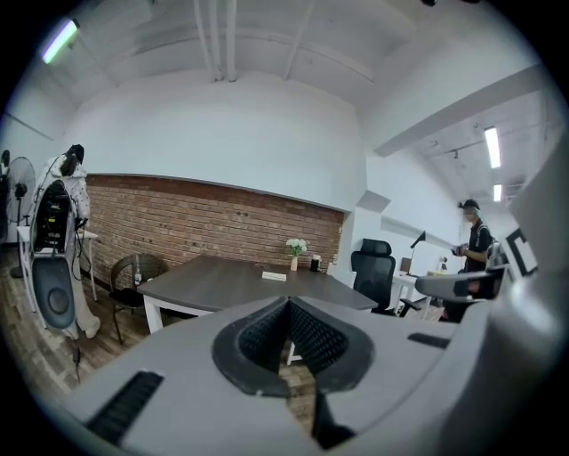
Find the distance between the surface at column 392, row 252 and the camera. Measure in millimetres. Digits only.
1635
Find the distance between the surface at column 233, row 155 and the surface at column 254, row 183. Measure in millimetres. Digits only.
341
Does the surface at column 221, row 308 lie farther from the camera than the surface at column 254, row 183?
no
